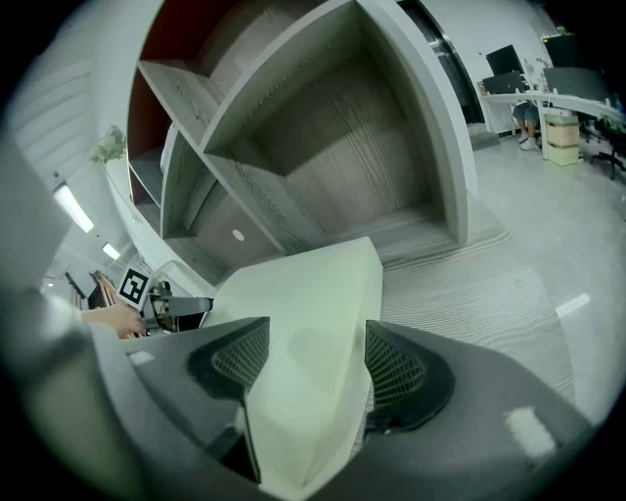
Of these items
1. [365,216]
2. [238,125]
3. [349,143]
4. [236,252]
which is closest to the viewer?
[238,125]

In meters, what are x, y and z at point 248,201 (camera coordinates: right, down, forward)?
(-0.103, -0.072, 0.210)

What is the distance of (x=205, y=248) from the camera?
2.055 ft

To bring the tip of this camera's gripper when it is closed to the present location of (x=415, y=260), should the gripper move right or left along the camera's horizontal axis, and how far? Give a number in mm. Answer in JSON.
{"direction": "right", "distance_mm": 136}

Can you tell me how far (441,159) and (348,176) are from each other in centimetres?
16.4

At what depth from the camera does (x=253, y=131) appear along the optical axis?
0.218 metres

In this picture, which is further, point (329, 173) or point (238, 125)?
point (329, 173)

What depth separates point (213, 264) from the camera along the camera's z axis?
2.140 ft

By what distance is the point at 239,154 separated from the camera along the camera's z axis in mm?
208

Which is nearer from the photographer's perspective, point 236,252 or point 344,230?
point 344,230

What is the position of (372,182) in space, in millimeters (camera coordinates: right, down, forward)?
(104, -121, 249)

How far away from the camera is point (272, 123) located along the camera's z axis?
0.219 metres

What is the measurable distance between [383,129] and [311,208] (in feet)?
0.687

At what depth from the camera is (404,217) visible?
23.7 cm

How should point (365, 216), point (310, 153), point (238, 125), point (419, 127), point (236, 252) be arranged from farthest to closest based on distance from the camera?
1. point (236, 252)
2. point (365, 216)
3. point (310, 153)
4. point (238, 125)
5. point (419, 127)

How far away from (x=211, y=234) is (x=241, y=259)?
0.164 m

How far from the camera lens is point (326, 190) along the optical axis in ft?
0.941

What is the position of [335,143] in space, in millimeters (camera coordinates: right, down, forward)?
(33, -180, 221)

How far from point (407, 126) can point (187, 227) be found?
848 millimetres

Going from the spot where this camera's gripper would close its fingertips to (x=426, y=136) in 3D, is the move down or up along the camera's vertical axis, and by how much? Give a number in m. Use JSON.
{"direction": "up", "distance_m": 0.183}

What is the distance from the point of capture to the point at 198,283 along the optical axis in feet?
4.443

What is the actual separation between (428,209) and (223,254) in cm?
75.4

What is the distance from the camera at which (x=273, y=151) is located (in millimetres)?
256

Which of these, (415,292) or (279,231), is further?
(279,231)

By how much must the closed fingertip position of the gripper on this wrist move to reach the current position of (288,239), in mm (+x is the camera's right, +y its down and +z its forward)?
(-42, -69, 151)

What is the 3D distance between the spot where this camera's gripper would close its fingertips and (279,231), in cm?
17.0

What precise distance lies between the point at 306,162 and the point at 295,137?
5.1 cm
